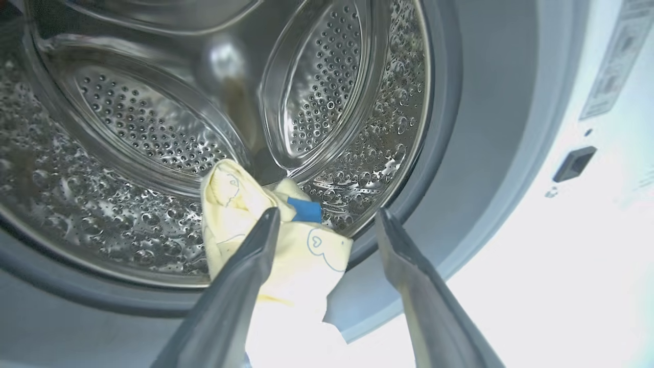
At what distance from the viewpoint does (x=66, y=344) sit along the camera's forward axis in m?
0.155

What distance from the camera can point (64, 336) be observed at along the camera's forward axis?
158mm
